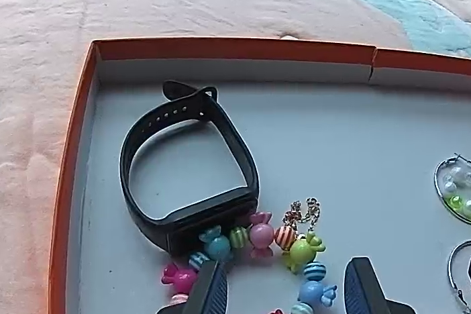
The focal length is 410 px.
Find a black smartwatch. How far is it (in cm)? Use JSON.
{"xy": [174, 233], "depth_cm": 16.1}
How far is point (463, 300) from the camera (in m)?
0.186
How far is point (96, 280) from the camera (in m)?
0.160
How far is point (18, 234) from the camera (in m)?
0.162
